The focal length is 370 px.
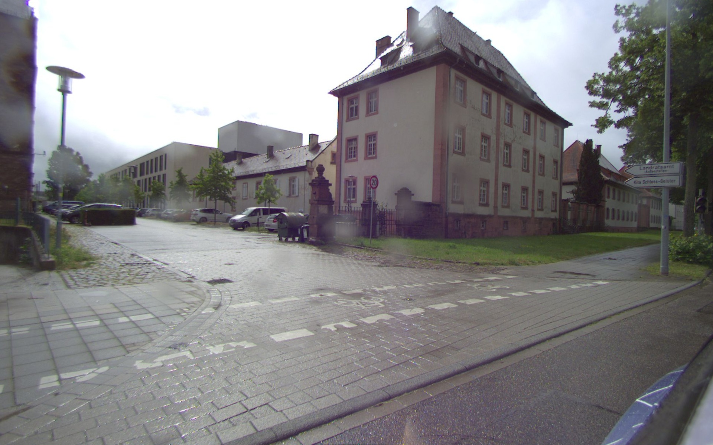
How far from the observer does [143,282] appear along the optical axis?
7454 millimetres

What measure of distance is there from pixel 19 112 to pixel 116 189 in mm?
43176

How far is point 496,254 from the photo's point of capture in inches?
551

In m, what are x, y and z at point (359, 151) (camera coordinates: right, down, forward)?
(0.62, -5.19, 29.74)

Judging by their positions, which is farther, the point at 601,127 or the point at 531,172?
the point at 531,172

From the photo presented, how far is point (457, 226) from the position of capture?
84.4 feet

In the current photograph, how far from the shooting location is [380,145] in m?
28.0

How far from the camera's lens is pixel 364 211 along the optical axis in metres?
19.6

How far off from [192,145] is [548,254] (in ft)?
224

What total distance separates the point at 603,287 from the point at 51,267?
41.0 ft

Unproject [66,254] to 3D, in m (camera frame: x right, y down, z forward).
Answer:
(-7.76, 0.94, 10.02)

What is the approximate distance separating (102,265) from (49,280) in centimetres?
222

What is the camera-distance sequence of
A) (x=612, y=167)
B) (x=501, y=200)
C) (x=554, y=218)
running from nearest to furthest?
(x=501, y=200) < (x=554, y=218) < (x=612, y=167)

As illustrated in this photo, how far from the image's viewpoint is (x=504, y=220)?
98.7ft

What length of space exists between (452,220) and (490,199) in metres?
5.53

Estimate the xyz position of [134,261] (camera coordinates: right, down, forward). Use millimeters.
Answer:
(-6071, 1173, 10320)

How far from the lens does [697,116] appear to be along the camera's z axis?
15280mm

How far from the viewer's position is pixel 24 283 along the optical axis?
7152 mm

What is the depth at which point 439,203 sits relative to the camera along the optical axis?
76.9 feet

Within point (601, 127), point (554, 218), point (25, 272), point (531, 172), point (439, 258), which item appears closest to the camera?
point (25, 272)

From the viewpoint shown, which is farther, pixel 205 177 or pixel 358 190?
pixel 205 177

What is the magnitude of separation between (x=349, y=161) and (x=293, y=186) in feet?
29.6
